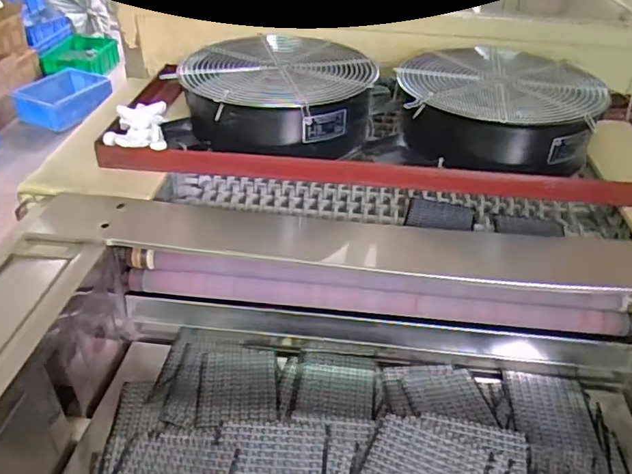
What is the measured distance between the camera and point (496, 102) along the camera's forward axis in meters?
0.842

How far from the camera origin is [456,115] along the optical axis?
80.1 cm

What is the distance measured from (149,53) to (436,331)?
774 millimetres

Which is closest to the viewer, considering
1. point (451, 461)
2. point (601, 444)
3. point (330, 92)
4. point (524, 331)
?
point (451, 461)

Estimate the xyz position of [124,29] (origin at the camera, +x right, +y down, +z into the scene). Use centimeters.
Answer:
(-36.8, -39.9, 105.0)

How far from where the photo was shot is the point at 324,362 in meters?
0.753

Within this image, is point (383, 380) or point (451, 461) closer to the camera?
point (451, 461)

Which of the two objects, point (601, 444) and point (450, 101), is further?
point (450, 101)

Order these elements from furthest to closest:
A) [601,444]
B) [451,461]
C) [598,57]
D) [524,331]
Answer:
[598,57], [524,331], [601,444], [451,461]

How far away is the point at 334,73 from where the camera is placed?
34.86 inches

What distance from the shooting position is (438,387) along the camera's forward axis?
28.25 inches

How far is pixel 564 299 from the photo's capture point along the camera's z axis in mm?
701

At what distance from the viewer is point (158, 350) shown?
84.2cm

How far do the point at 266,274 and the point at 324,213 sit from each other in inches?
7.06

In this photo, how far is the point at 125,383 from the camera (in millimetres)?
731

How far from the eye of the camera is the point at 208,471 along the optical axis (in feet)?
1.561

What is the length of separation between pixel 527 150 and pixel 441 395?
392 mm

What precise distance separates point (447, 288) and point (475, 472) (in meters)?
0.269

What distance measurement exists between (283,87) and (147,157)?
23.0cm

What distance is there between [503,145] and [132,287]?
1.889 feet

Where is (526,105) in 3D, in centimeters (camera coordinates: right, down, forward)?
(31.8, -19.8, 82.4)

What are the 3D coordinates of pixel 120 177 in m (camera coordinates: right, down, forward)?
(-0.291, -0.089, 0.812)
